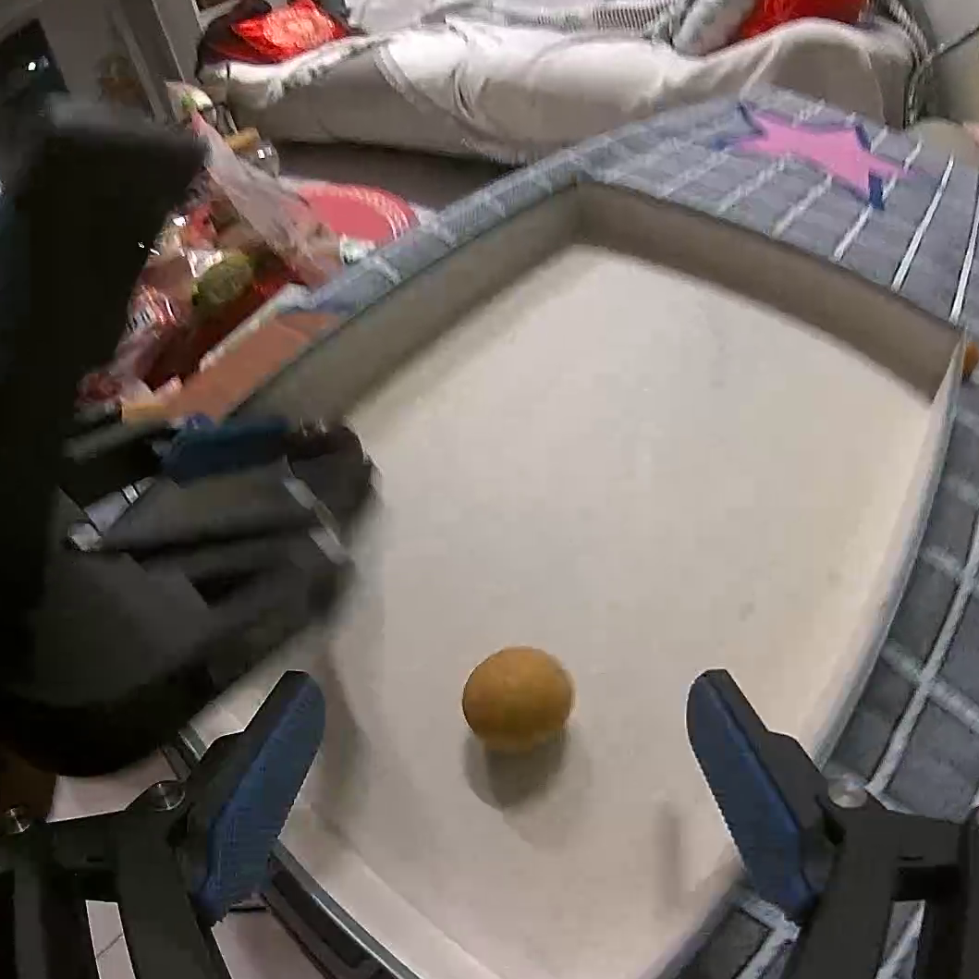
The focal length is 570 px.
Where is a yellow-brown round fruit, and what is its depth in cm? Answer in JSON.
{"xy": [520, 691], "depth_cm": 13.0}
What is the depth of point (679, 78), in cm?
75.6
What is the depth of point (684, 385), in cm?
20.5
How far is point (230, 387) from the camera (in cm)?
24.2
